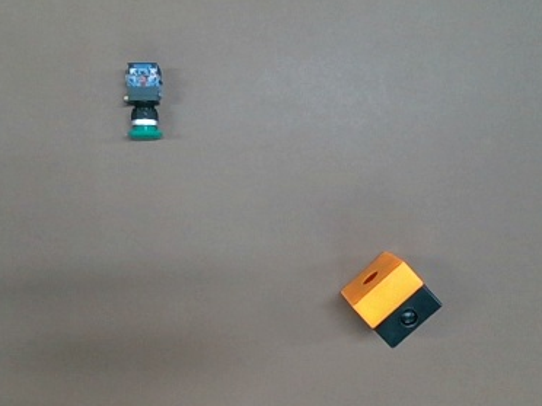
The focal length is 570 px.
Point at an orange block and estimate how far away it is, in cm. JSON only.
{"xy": [386, 283], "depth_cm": 58.6}
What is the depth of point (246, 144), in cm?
63.8
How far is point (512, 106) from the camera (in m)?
0.628
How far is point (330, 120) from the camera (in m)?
0.632
